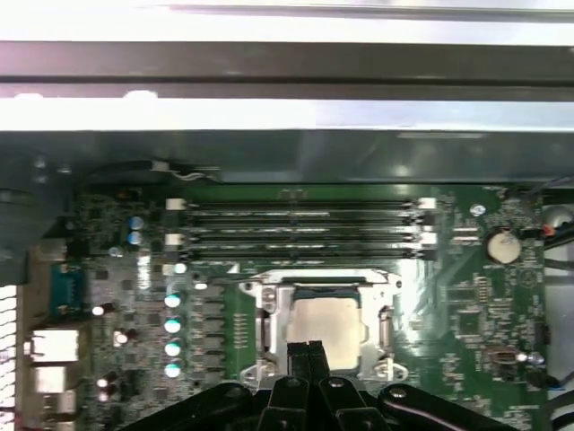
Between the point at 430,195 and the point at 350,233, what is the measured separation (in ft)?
0.187

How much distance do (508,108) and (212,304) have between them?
181 mm

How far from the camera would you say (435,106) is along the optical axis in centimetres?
7.5

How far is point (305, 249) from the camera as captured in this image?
8.72 inches

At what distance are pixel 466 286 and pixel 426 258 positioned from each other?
4.1 cm

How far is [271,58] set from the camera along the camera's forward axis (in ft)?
0.241

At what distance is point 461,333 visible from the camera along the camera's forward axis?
22.3cm

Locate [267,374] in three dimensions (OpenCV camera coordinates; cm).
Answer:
(-1.0, 9.3, 21.2)

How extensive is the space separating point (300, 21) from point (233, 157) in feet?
0.469

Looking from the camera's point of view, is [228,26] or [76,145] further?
[228,26]

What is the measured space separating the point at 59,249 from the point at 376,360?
0.634 ft

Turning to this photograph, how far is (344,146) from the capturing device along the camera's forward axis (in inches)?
5.63

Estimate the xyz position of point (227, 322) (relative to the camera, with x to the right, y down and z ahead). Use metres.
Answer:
(-0.036, 0.064, 0.220)

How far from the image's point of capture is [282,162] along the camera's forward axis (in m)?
0.173

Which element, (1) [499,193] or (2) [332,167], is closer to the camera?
(2) [332,167]

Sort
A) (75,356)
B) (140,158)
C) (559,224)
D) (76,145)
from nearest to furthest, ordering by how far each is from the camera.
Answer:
(76,145)
(140,158)
(75,356)
(559,224)

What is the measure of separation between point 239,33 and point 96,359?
9.19 inches

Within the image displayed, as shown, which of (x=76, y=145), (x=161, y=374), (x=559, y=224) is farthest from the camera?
(x=559, y=224)

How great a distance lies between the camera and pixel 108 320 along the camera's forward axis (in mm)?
217

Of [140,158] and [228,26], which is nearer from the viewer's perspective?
[140,158]

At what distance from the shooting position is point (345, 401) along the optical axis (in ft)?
0.333

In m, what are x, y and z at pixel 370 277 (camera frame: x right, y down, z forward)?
(0.053, 0.036, 0.220)

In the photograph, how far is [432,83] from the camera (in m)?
0.076
